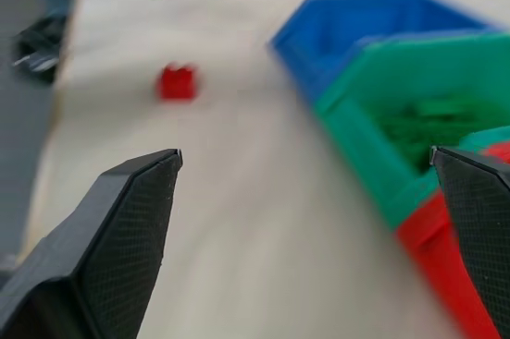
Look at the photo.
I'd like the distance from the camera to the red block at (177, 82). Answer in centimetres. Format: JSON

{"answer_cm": 31.7}

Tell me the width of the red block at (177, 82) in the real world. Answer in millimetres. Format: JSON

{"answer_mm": 36}

